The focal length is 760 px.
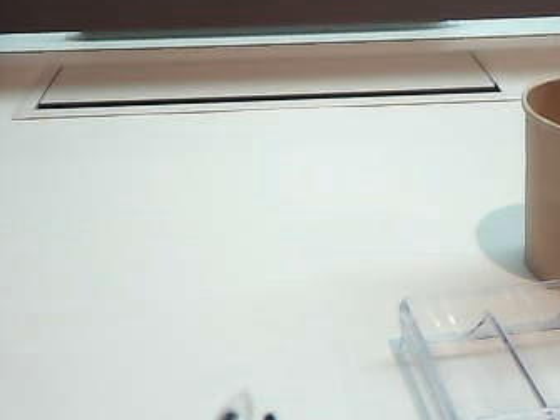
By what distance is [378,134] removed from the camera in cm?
54.2

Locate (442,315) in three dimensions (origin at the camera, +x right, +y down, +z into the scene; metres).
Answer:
(0.078, 0.051, 0.369)

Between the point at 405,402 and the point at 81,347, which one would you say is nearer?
the point at 405,402

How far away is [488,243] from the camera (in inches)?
16.50

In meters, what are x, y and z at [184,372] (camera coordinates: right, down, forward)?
(-0.041, 0.070, 0.344)

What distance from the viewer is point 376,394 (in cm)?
32.8

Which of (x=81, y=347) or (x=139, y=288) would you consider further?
(x=139, y=288)

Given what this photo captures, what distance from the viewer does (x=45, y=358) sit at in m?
0.355

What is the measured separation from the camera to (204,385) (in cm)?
33.6

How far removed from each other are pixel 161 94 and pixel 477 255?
1.025 feet

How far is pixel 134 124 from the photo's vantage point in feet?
1.866

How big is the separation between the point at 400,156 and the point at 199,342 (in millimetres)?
216

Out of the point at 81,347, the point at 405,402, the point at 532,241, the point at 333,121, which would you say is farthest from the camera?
the point at 333,121

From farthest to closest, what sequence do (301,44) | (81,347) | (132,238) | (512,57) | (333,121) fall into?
(301,44) > (512,57) > (333,121) > (132,238) > (81,347)

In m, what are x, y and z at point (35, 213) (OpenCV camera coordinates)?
(-0.145, 0.001, 0.465)

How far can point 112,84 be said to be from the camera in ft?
2.088

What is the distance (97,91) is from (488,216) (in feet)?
1.128

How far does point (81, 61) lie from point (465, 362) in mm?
479

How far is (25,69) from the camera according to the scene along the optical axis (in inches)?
26.54

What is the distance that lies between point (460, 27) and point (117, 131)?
37.3cm

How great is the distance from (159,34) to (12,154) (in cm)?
23.5

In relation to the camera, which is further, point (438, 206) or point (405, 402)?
point (438, 206)

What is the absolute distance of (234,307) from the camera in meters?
0.380
